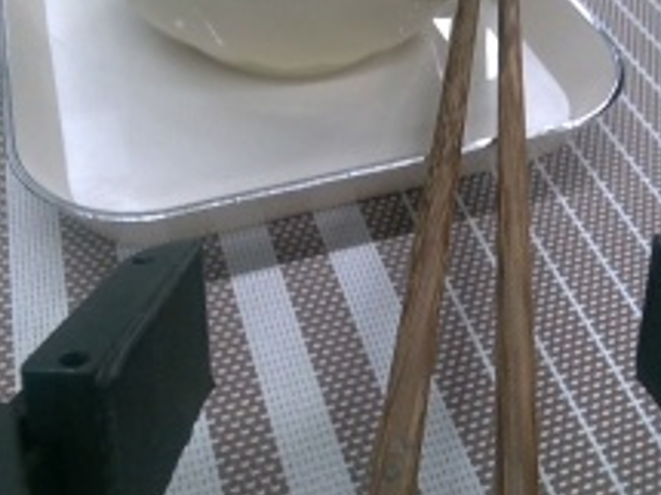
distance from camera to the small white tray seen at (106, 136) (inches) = 6.6
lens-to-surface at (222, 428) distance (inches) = 5.0
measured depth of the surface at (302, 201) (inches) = 5.9
